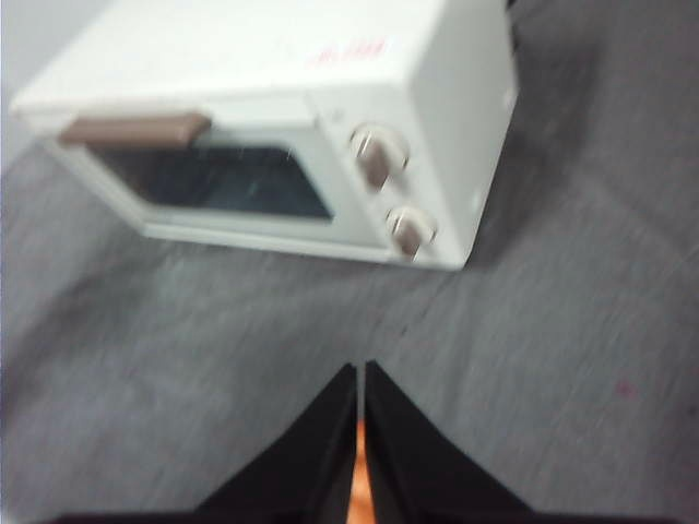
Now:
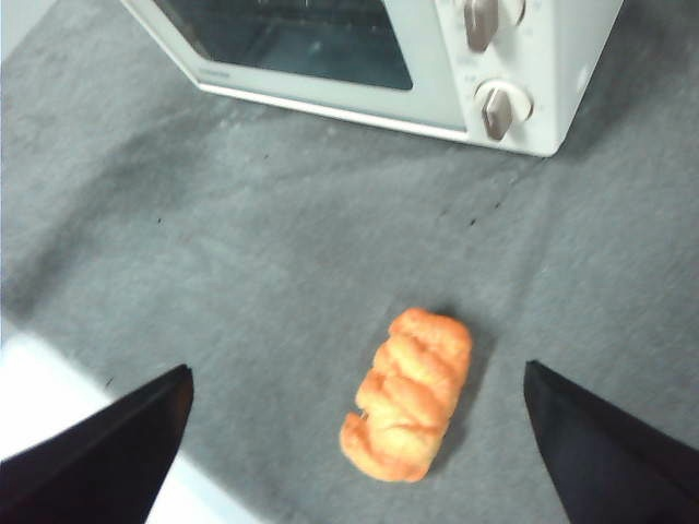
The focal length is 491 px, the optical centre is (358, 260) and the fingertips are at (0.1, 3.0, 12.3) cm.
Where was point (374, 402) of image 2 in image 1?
out of view
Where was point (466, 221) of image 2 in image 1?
[398, 331]
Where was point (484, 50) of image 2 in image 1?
[380, 189]
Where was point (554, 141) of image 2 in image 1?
[460, 256]
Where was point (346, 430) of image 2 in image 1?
out of view
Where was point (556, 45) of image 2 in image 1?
[440, 179]
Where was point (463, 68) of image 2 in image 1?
[370, 202]
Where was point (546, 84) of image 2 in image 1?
[441, 210]
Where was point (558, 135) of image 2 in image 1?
[463, 251]
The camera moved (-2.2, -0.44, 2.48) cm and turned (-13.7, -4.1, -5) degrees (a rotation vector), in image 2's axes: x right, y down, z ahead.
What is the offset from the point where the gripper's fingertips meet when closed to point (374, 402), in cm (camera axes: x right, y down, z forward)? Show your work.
In image 1: out of view, so can't triangulate
Depth by eye ≈ 30.1 cm
Right of the camera = (x − centre x) × depth ÷ focal length = (374 − 358) × 30.1 ÷ 491 = 1.0 cm
Down from the camera = (y − centre y) × depth ÷ focal length = (402 − 260) × 30.1 ÷ 491 = 8.7 cm
From the fingertips = (right, down, depth) − fingertips = (1.0, 8.7, 30.1) − (0.1, 3.0, 12.3) = (0.9, 5.7, 17.8) cm
Is that point where the fingertips would close? no
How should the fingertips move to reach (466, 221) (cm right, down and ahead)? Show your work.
In image 1: (398, 331)
Lens distortion: small
Without the rotation = (398, 331) rotated by (13.7, 4.1, 5) degrees = (432, 218)
Parallax in x = 432 − 466 = -34 px
Pixels from centre = 432 − 358 = 74 px
Depth = (focal length × move right − pixels from centre × move ahead) ÷ parallax = (491 × (-2.2) − 74 × 2.48) ÷ (-34) = (-1080.2 − 183.52) ÷ (-34) = -1263.72 ÷ (-34) = 37.2 cm
Right of the camera = (x − centre x) × depth ÷ focal length = (466 − 358) × 37.2 ÷ 491 = 8.2 cm
Down from the camera = (y − centre y) × depth ÷ focal length = (221 − 260) × 37.2 ÷ 491 = -3.0 cm
From the fingertips = (right, down, depth) − fingertips = (8.2, -3.0, 37.2) − (0.1, 3.0, 12.3) = (8.1, -6.0, 24.9) cm
Is that point where the fingertips would close? no
